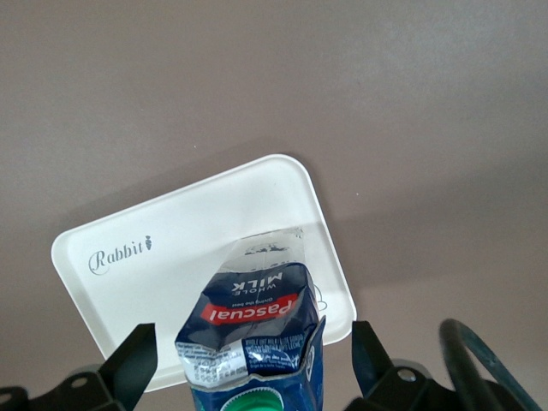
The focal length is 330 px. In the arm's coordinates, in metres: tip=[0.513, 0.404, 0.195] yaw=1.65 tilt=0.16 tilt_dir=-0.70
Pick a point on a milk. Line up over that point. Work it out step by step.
Milk: pixel (258, 329)
Going straight down, the gripper lands at: (254, 327)
Offset right in the picture ~ 0.002 m
Offset up in the picture ~ -0.001 m
Picture right, in the arm's axes = (cos(yaw), sin(yaw)) = (cos(1.65), sin(1.65)) = (-0.079, 0.997)
Picture up, in the arm's axes = (-sin(yaw), cos(yaw)) = (-0.997, -0.079)
Move = offset right * picture right + offset up * picture up = 0.002 * (-0.079, 0.997) + (-0.001) * (-0.997, -0.079) = (0.001, 0.002) m
Goal = tip + move = (0.513, 0.404) + (0.001, 0.002) = (0.514, 0.406) m
Length of the move = sqrt(0.001**2 + 0.002**2) = 0.002 m
Lined up already (within 0.02 m)? 0.002 < 0.02, so yes
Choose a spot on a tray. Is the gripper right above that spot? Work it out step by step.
Tray: pixel (171, 248)
Going straight down, the gripper lands at: (254, 327)
Offset right in the picture ~ -0.122 m
Offset up in the picture ~ -0.029 m, ignoring height (the point only appears above the landing spot because of the viewpoint)
Picture right, in the arm's axes = (cos(yaw), sin(yaw)) = (cos(1.65), sin(1.65)) = (-0.079, 0.997)
Picture up, in the arm's axes = (-sin(yaw), cos(yaw)) = (-0.997, -0.079)
Move = offset right * picture right + offset up * picture up = -0.122 * (-0.079, 0.997) + (-0.029) * (-0.997, -0.079) = (0.039, -0.119) m
Goal = tip + move = (0.513, 0.404) + (0.039, -0.119) = (0.552, 0.285) m
Length of the move = sqrt(0.039**2 + (-0.119)**2) = 0.125 m
Lined up (within 0.02 m)? 0.125 >= 0.02, so no
